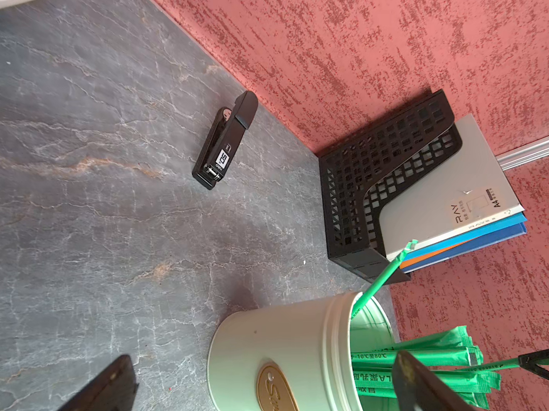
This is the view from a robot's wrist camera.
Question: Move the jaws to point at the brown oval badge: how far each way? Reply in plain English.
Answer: Move 0.012 metres to the right and 0.129 metres down to align with the brown oval badge.

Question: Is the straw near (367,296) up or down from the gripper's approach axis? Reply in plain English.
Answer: In the tool frame, the vertical direction toward the straw near (367,296) is down.

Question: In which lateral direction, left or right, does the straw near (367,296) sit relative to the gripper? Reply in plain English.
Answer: Right.

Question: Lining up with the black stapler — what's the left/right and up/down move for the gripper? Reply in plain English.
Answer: Move 0.042 metres to the left and 0.038 metres up.

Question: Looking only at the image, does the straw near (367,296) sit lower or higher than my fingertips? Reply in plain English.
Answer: The straw near (367,296) is higher in the image.

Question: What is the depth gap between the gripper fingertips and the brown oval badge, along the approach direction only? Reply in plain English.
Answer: 0.060 metres along the approach axis.

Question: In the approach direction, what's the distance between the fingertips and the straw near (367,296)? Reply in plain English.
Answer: Still 0.109 metres.

